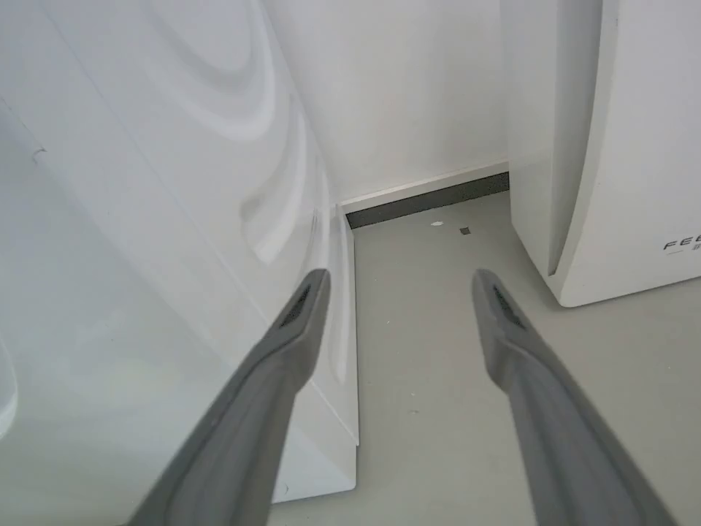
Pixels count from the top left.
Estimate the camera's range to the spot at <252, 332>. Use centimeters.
25.8 cm
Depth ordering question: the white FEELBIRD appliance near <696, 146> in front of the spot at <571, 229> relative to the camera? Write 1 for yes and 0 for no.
1
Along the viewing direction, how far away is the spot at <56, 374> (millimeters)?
230 mm
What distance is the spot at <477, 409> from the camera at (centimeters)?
43.0 cm
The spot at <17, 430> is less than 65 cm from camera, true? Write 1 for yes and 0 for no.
1
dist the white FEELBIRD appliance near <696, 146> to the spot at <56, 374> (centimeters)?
52.9 cm
